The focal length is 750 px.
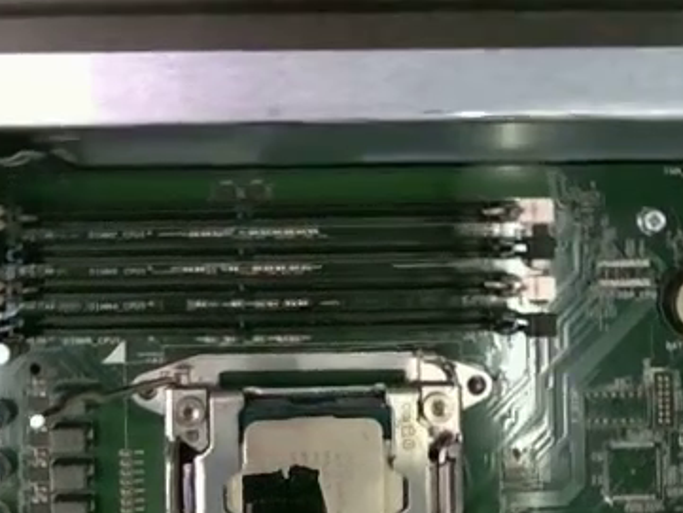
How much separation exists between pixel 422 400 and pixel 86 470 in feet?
0.314

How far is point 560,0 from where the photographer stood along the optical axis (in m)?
0.068

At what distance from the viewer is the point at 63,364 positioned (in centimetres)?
20.8

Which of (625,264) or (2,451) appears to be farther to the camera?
(625,264)

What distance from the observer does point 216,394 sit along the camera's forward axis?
0.207 metres

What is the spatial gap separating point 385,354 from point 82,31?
166 mm

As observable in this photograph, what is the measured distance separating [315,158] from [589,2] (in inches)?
5.48

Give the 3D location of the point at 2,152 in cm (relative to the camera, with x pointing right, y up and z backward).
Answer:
(-8.6, 2.6, -18.0)

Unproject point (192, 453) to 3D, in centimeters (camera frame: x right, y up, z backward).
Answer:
(-4.2, -5.5, -21.1)

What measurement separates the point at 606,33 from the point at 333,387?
0.157m

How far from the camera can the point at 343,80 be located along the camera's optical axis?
67 millimetres

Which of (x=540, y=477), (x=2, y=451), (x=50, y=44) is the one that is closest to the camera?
(x=50, y=44)

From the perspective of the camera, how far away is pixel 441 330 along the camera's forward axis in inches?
8.69

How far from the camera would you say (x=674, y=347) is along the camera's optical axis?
232 millimetres

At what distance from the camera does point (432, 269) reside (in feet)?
0.718

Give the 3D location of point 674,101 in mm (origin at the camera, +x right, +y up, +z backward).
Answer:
(29, 14, -71)

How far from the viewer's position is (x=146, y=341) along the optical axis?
0.692 ft

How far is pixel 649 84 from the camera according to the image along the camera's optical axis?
70 mm

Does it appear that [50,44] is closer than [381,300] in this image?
Yes

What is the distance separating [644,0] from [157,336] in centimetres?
16.9

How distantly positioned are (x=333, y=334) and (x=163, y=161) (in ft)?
0.225

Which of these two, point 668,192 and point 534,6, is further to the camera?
point 668,192

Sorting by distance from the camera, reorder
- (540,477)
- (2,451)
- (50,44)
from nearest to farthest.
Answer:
(50,44)
(2,451)
(540,477)
